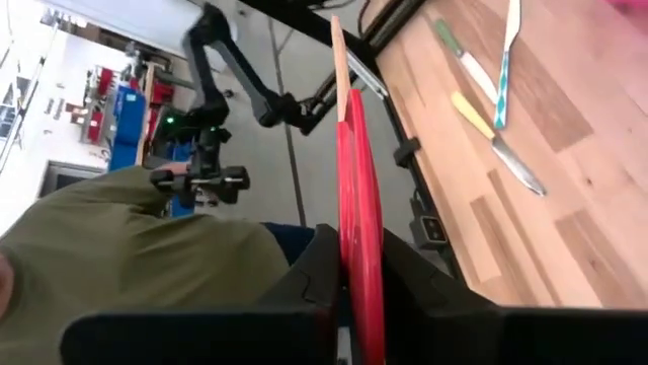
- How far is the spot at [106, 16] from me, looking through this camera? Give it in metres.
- 3.993m.
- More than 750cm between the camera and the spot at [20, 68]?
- No.
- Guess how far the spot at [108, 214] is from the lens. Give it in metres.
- 0.665m.
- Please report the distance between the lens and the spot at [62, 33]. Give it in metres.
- 4.537m.
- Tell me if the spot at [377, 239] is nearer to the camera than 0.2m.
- Yes.
